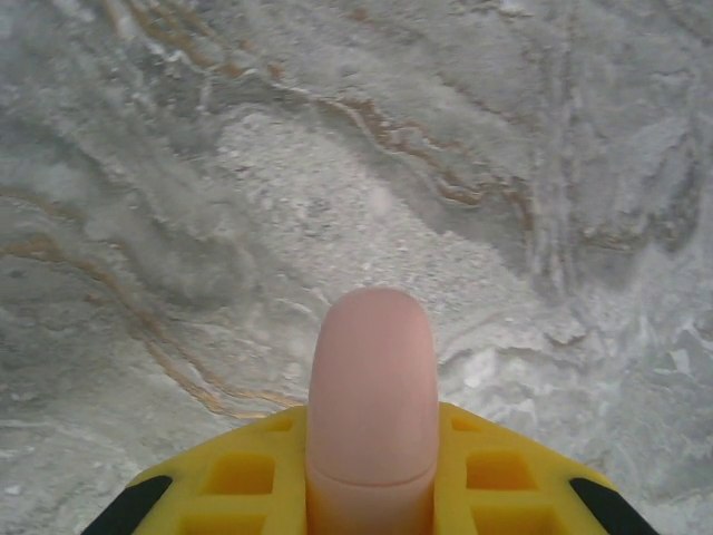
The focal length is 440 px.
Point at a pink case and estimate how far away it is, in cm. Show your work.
Location: (371, 379)
Edges: (307, 408), (437, 413)
Span in the image = √((437 - 307)² + (413 - 408)²) = 130 px
Actual span ≈ 2.0 cm
Depth = focal length · actual span / span in the image = 440 · 2.0 / 130 = 6.8 cm
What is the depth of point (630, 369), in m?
0.289
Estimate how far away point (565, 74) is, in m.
0.259
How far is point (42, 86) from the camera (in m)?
0.113
